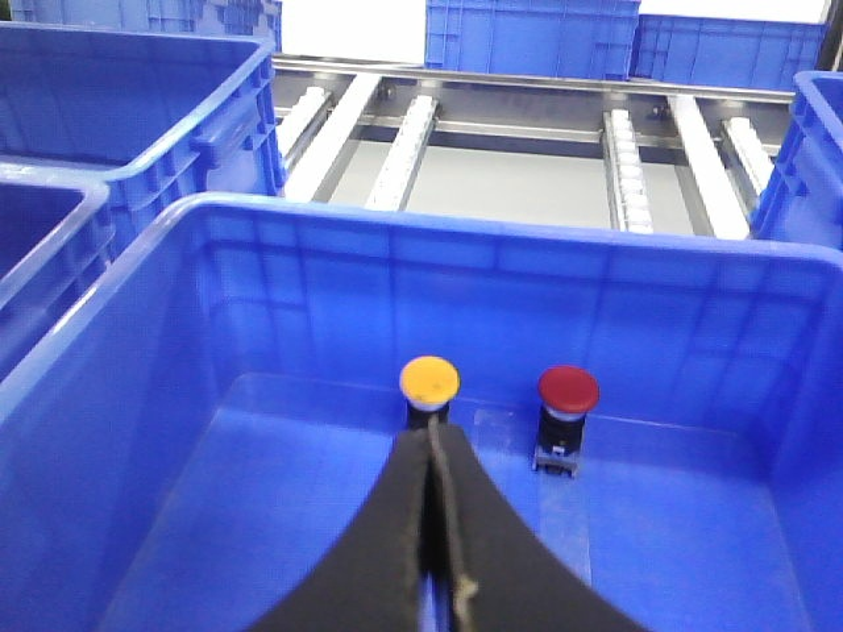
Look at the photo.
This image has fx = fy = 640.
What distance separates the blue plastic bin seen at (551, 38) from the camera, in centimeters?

Somewhere near 115.4 cm.

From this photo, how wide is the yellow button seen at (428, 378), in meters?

Approximately 0.037 m.

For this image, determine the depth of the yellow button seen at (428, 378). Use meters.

0.407 m, roughly.

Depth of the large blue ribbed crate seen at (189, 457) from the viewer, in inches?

Roughly 17.5 in.

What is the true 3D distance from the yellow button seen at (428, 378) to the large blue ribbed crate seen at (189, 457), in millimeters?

About 178 mm.

